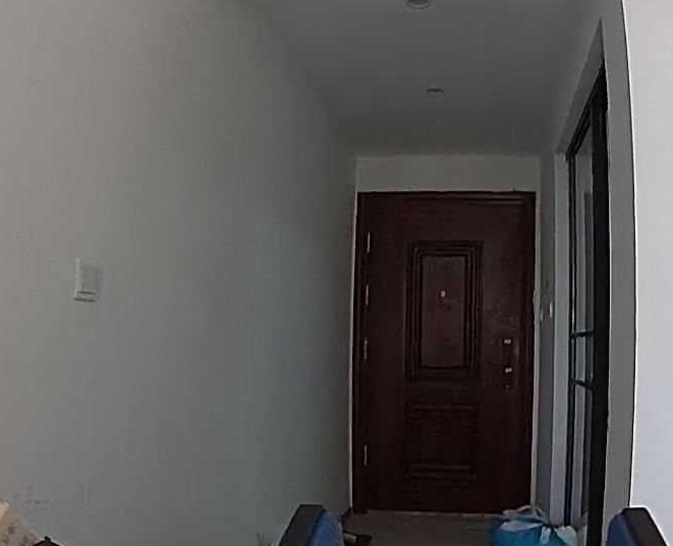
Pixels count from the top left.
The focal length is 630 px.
Depth reading at point (621, 353)?
Answer:
1.38 m
Say the depth of point (410, 76).
Answer:
3.08 m
camera to point (199, 287) distance pls
Answer:
2.18 m
Okay, point (38, 204) versus point (284, 276): which one's closer to the camera?
Answer:
point (38, 204)
If I'm looking through this camera, how far away is point (32, 442)?
Answer:
1.29 m
